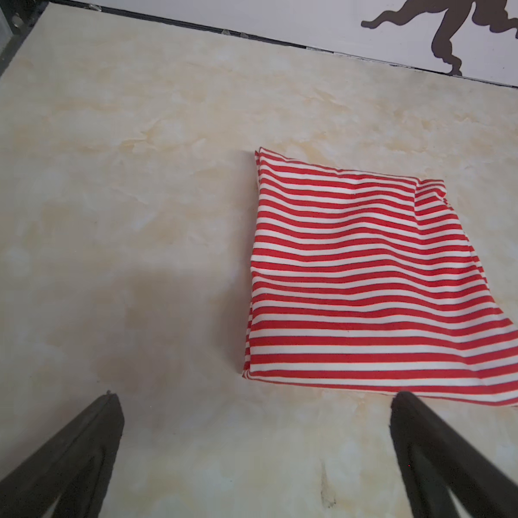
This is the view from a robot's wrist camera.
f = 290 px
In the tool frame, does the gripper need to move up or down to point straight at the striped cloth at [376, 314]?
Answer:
It's down in the gripper's frame.
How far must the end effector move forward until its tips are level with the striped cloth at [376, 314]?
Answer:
The striped cloth at [376, 314] is 11.1 centimeters ahead.
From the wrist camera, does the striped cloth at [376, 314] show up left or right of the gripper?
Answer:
My answer: right.
